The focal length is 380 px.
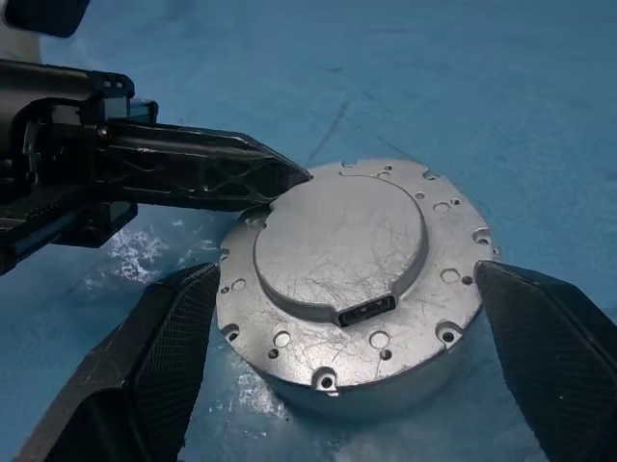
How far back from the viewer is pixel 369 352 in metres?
0.098

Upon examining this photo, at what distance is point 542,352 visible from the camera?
0.242 ft

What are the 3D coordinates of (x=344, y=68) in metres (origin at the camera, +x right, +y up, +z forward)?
(0.029, 0.122, 0.284)

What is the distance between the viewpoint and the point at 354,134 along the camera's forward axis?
0.229 m

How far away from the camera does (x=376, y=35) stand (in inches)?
12.24

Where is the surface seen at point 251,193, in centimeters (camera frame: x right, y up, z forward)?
(-1.9, 1.3, 13.4)

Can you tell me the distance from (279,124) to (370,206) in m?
0.150

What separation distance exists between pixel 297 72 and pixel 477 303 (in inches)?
9.73

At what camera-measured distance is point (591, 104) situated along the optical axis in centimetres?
20.3

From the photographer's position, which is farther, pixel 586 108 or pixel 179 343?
pixel 586 108

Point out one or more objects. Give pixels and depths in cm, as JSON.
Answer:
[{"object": "lid", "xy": [338, 240], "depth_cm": 11.6}, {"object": "motor housing", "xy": [371, 389], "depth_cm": 9.8}]

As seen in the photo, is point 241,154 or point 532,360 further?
point 241,154

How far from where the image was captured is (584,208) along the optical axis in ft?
0.538

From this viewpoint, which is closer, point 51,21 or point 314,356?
point 314,356

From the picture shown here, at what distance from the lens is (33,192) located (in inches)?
4.27

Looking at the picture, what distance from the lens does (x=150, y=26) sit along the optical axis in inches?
17.16

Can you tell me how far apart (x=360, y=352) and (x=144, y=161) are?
8.9cm

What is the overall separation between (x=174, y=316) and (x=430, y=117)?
0.651ft
